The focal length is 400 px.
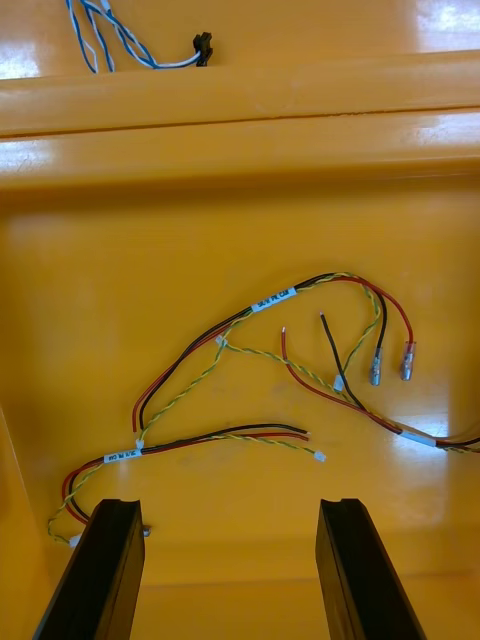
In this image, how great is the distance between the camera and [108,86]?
0.391ft

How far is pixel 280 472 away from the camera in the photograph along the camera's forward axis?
24.4 cm

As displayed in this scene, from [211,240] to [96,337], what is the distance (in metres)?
0.081

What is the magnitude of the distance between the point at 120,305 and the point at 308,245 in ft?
0.333

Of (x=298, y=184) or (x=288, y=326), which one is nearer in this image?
(x=298, y=184)

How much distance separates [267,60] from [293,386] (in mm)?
161

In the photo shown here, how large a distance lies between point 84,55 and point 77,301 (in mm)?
112

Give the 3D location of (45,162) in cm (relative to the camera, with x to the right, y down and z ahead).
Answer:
(-5.9, -5.0, 12.5)

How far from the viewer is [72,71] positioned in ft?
0.561

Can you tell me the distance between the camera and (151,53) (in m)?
0.169

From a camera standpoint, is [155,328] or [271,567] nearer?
[155,328]

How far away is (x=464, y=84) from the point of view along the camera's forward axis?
12.0cm

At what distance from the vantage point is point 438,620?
0.253 meters

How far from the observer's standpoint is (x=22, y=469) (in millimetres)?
242

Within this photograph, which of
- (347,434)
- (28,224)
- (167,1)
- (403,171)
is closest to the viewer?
(403,171)

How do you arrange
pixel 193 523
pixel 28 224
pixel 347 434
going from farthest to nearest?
pixel 193 523 → pixel 347 434 → pixel 28 224

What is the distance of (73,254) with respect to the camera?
0.649ft

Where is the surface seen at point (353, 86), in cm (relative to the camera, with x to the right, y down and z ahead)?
(3.7, -7.1, 12.0)

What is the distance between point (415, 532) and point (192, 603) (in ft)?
0.523

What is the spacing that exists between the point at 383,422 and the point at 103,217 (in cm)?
19.1

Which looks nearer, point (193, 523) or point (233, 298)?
point (233, 298)

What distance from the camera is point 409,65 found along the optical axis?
0.118m

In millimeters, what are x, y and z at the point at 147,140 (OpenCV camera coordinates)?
(-26, -56, 123)
